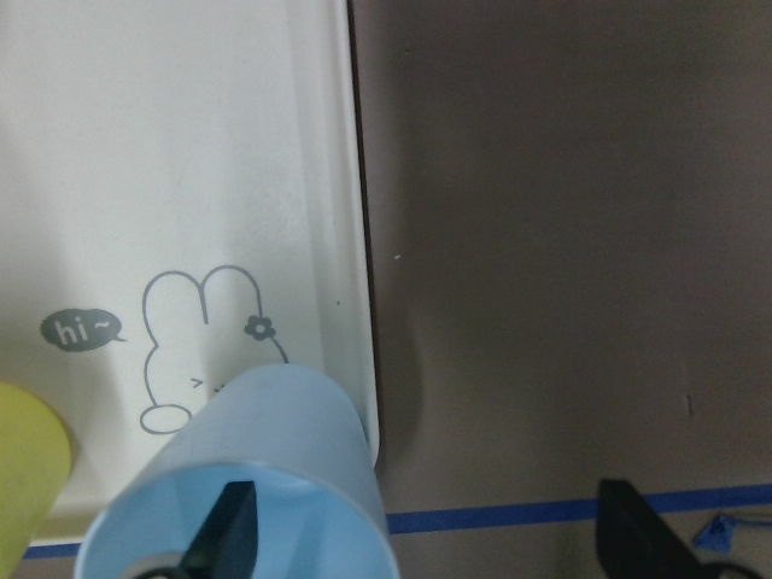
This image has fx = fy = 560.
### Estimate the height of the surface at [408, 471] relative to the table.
0 millimeters

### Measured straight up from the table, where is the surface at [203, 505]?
32 millimeters

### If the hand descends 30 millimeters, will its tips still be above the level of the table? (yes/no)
Yes

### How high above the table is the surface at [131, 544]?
67 millimeters

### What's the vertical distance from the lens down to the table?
196 millimeters

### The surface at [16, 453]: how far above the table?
35 millimeters

